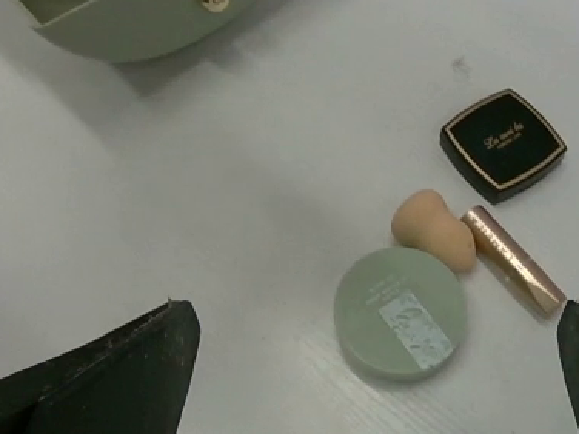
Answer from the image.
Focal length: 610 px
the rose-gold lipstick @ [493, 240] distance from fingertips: 23.7 centimetres
